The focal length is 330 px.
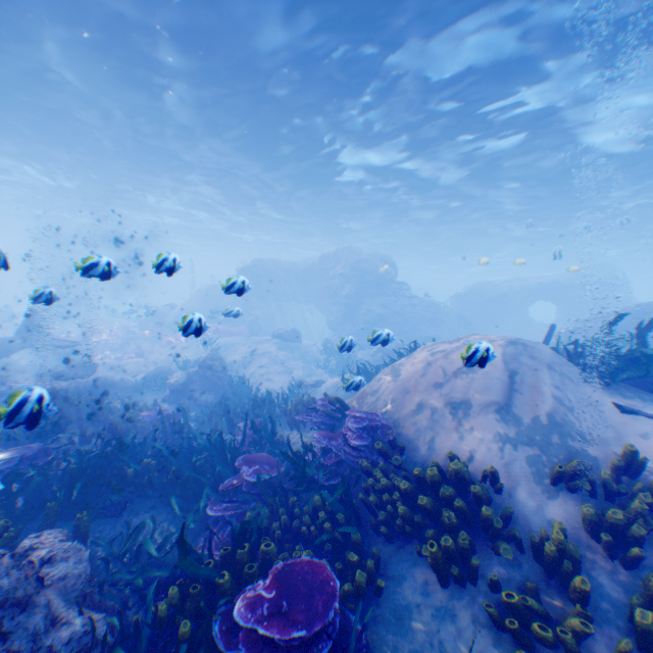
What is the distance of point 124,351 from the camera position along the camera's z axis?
24.4 meters

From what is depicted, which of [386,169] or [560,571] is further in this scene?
[386,169]

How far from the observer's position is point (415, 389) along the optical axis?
701 centimetres

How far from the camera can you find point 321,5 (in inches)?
362

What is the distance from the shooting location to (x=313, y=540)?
4949 mm

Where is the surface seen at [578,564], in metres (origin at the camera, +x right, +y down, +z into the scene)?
(2.99, 2.83, 3.88)

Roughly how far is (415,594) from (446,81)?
14.8m

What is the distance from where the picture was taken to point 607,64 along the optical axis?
10664 mm

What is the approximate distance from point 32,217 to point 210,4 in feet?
128

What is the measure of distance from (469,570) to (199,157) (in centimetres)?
2172

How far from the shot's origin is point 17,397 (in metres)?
3.85

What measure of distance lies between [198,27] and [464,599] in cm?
1520

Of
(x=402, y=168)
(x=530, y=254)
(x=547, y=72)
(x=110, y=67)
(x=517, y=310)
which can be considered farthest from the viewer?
(x=530, y=254)

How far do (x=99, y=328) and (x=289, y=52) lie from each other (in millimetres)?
28699

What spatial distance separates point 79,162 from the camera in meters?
20.7

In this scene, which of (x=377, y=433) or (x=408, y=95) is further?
(x=408, y=95)

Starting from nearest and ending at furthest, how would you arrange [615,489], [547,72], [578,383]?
1. [615,489]
2. [578,383]
3. [547,72]

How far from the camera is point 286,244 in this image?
4169 centimetres

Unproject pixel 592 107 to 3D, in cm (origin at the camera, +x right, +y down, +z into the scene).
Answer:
(1039, -855, 1276)

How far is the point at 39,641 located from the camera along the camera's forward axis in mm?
3074

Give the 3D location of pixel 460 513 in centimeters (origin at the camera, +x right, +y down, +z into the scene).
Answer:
(187, 261, 455)

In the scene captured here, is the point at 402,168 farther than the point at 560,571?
Yes

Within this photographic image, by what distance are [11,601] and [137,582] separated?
1647 millimetres
